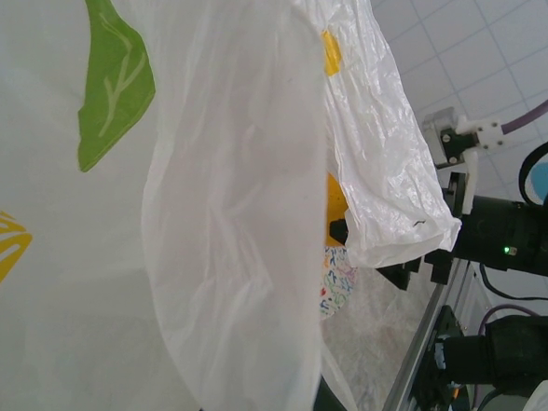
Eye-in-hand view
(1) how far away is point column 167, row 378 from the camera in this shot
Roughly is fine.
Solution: Approximately 25cm
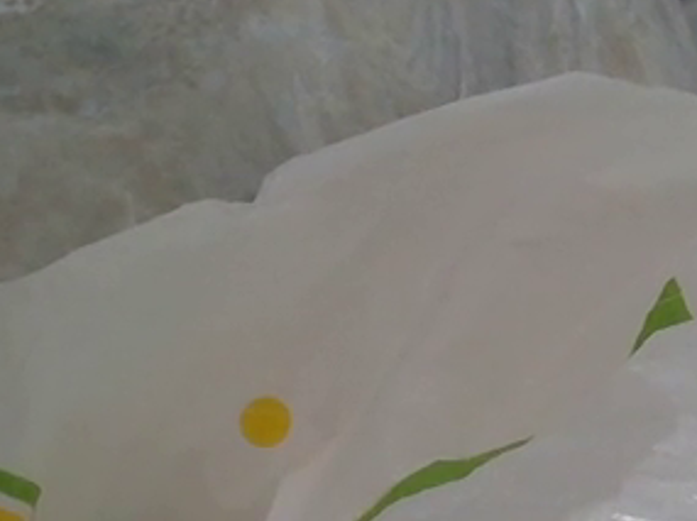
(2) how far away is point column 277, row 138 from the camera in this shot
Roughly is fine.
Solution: Approximately 41cm
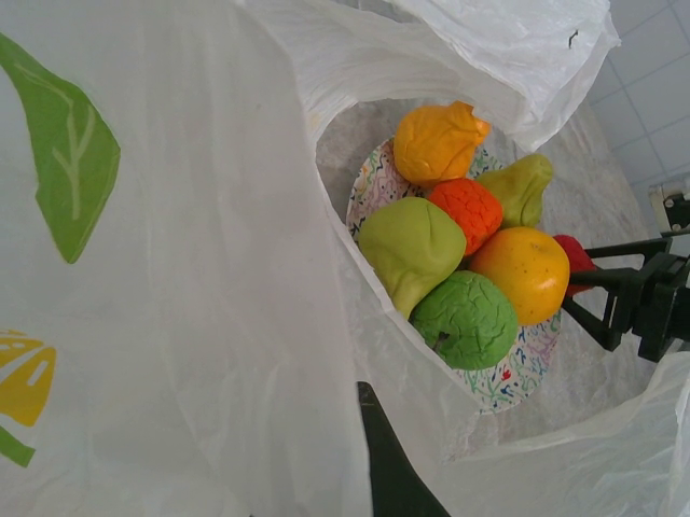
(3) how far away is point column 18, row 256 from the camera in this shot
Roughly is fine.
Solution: Approximately 21cm
